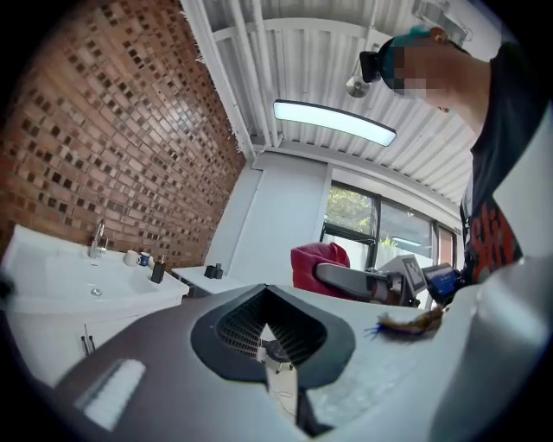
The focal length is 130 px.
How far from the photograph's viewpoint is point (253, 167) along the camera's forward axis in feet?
6.638

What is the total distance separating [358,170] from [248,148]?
1.801 metres

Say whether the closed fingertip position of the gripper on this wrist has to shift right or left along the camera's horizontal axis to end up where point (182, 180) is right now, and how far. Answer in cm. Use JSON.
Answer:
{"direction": "left", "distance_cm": 89.5}

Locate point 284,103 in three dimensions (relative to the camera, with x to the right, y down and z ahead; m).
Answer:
(0.062, -1.112, 1.010)

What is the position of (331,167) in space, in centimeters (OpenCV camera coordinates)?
(82.4, -80.7, 187.1)

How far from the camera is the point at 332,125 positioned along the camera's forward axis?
1.090 metres

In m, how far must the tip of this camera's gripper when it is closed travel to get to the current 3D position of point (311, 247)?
0.085

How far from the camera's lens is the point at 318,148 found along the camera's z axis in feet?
6.135

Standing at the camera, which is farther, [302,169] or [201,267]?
[302,169]

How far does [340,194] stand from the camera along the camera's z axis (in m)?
2.067

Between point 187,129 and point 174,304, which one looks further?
point 187,129

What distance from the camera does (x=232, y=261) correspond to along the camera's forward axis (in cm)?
161.3

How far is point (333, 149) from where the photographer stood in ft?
6.040

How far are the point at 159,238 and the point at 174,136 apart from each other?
2.874ft

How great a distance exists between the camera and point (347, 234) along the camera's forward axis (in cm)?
184.2

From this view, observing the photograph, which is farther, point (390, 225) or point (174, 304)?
point (390, 225)

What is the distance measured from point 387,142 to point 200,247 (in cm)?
246.1

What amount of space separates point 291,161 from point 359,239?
162.5 centimetres

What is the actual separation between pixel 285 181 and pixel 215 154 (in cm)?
102.1

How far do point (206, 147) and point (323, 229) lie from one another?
1.859 metres

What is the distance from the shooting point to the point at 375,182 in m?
1.760

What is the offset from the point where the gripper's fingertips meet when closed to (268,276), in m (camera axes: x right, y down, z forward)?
(-0.131, 0.662, 1.421)

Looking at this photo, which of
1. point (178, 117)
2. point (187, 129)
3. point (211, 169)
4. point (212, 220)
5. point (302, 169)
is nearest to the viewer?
point (178, 117)

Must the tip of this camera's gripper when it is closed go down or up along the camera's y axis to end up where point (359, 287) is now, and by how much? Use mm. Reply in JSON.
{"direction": "down", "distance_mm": 33}

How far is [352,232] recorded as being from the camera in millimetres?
1841

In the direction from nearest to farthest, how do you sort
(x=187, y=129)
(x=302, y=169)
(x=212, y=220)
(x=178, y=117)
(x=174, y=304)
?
1. (x=174, y=304)
2. (x=178, y=117)
3. (x=187, y=129)
4. (x=212, y=220)
5. (x=302, y=169)

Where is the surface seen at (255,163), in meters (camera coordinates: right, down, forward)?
(-0.377, -0.914, 2.043)
